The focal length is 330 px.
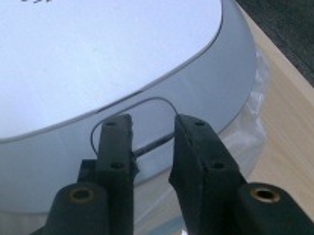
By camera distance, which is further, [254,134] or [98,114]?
[254,134]

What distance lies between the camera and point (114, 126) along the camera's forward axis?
4.43 inches

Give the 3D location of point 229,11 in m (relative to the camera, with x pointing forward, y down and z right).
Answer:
(0.186, -0.058, 0.039)

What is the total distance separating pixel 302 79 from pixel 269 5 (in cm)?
108.9

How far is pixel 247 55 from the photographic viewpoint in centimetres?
17.8

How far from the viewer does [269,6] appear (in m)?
1.445

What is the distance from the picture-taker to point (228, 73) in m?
0.168

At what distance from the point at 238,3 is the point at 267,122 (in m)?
1.133

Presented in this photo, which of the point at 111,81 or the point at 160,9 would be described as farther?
the point at 160,9

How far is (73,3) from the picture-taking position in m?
0.176

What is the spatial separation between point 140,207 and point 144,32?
88 mm

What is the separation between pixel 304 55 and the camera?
1.336 meters

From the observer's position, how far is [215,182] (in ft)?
0.252

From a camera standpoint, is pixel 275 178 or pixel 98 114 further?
pixel 275 178

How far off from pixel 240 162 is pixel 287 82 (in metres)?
0.321

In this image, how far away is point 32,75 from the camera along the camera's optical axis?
0.505 ft

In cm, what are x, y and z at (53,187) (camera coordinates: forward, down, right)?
(13.5, 2.9, -4.4)
